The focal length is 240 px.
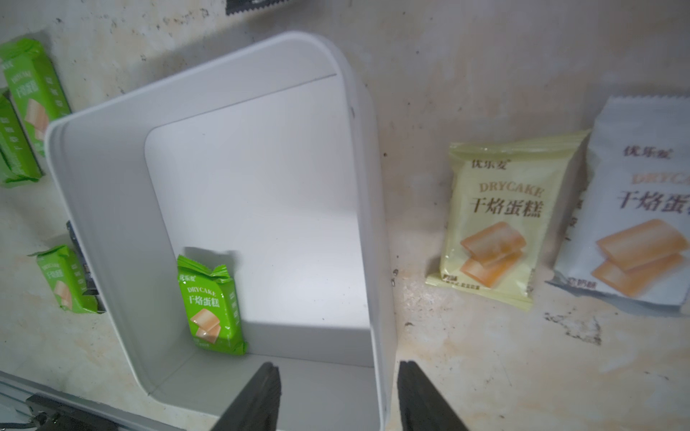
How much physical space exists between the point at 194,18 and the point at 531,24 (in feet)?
0.615

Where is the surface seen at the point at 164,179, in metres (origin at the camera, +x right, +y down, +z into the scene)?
(-0.136, -0.033, 0.187)

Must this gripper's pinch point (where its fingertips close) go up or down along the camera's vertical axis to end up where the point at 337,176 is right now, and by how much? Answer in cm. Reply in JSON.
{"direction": "up", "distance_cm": 7.9}

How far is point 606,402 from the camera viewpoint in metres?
0.140

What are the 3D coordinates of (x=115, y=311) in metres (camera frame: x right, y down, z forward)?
(-0.153, 0.054, 0.164)

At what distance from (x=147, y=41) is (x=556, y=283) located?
0.287m

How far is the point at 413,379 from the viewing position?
7.9 cm

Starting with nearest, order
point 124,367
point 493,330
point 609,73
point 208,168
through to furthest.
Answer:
point 609,73, point 493,330, point 208,168, point 124,367

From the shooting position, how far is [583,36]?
10.4cm

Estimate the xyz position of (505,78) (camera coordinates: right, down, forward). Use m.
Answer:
(0.079, -0.065, 0.115)

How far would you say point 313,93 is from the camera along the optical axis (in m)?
0.141

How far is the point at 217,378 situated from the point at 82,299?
191 millimetres

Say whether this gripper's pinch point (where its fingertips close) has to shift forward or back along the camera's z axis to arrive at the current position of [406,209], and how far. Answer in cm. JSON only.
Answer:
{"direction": "forward", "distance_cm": 5.0}

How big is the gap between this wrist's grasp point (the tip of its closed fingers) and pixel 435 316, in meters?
0.087

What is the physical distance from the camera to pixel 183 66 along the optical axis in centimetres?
16.6

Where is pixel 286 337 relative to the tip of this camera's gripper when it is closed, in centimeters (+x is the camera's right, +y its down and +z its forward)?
(-4.3, 3.3, 9.8)

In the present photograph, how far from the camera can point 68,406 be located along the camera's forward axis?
360mm

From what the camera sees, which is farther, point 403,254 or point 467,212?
point 403,254

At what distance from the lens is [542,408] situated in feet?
0.498

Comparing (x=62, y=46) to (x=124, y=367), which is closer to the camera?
(x=62, y=46)

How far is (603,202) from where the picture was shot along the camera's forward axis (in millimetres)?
105

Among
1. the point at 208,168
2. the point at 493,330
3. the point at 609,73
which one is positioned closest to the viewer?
the point at 609,73

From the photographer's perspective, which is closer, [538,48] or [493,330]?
[538,48]

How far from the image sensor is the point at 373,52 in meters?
0.129

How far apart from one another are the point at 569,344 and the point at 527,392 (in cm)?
4.0

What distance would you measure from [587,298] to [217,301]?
0.772 feet

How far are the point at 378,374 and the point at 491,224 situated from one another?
8.6cm
